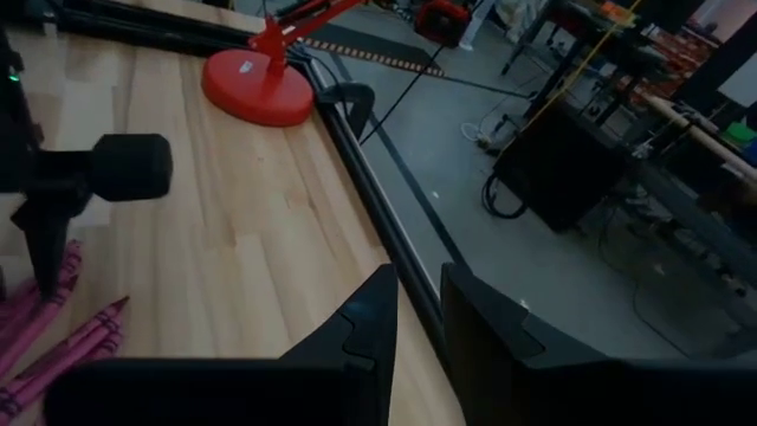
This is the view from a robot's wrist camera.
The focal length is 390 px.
how far do my fingers have to go to hit the magenta crayon near <21, 391>, each way
(Unit: centimetres) Leave out the unit. Positive means right and down and forward.
-21.6, +11.5, +7.2
